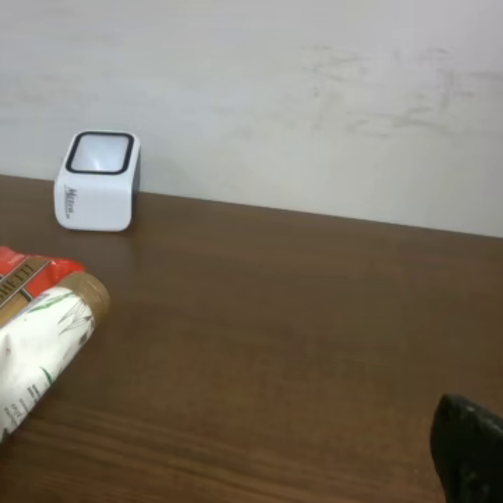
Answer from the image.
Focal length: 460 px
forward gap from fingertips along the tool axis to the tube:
173 millimeters.
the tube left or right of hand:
Left.
